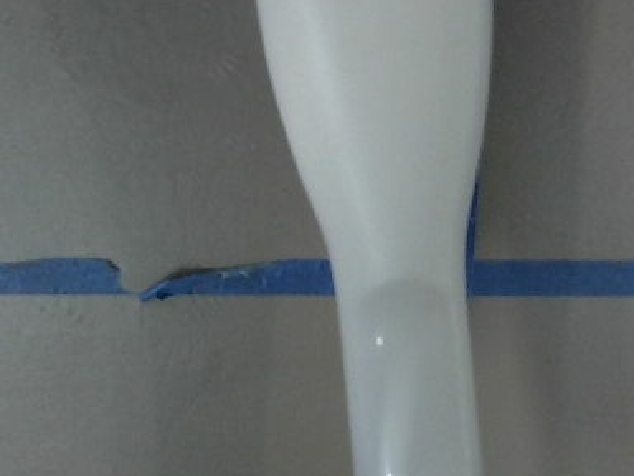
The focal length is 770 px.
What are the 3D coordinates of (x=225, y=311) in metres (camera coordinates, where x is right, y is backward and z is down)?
(-0.023, -0.196, 0.019)

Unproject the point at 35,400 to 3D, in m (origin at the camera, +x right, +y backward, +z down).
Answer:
(-0.075, -0.206, 0.043)

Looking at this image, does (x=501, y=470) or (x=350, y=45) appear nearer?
(x=350, y=45)

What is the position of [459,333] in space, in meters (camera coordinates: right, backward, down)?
(0.025, -0.135, 0.017)

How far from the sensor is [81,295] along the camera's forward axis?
19.5 cm

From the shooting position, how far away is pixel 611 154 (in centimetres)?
18.0

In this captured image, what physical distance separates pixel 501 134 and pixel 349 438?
3.60 inches

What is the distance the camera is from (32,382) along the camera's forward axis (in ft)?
0.668

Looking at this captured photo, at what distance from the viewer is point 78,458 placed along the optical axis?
212mm

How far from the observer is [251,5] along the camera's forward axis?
170 mm

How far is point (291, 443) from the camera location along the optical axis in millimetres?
210

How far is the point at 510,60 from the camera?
17.2 cm

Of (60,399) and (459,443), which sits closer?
(459,443)

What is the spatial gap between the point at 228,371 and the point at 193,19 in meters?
0.089

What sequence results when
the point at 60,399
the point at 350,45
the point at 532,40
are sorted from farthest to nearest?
the point at 60,399, the point at 532,40, the point at 350,45

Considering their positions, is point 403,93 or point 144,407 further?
point 144,407

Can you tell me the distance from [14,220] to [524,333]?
130 millimetres

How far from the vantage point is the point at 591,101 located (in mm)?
175

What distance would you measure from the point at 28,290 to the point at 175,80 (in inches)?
2.59

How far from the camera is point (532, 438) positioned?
20.8 centimetres

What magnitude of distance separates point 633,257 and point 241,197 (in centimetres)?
9.8

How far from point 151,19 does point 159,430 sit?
0.107 metres

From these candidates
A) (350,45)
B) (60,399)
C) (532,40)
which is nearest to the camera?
(350,45)
